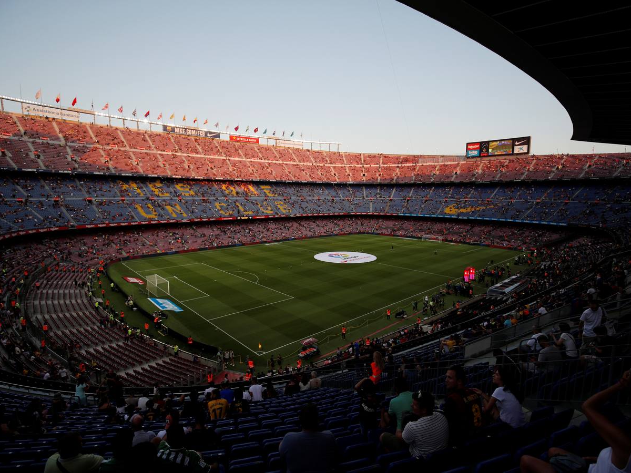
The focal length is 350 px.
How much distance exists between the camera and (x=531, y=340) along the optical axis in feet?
27.7

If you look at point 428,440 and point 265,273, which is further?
point 265,273

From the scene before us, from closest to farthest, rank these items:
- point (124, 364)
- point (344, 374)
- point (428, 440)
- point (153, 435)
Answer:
1. point (428, 440)
2. point (153, 435)
3. point (344, 374)
4. point (124, 364)

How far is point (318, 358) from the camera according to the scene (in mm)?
22488

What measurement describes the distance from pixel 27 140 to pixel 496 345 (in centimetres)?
7298

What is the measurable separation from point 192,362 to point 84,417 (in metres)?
11.9

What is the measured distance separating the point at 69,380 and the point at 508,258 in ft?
164

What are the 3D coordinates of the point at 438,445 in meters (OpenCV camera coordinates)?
(1.45, 2.47, 4.10)

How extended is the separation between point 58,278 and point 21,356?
722 inches

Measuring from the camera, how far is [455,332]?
17.8 meters

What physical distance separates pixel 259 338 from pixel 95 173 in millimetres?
51146

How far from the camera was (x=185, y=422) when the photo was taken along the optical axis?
8.07 m

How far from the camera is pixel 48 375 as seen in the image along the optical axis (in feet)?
52.3

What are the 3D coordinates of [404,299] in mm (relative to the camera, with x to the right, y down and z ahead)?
(8361, 5975, 32625)

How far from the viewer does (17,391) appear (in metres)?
13.3

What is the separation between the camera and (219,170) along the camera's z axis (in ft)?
252

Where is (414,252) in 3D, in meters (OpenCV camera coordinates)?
(15.28, 2.51, 53.89)

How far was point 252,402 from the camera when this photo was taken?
10.3m

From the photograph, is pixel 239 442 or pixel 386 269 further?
pixel 386 269

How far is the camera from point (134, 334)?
24.4 metres

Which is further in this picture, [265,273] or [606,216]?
[606,216]

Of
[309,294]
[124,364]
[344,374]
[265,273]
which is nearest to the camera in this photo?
[344,374]

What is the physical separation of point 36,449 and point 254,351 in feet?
56.7
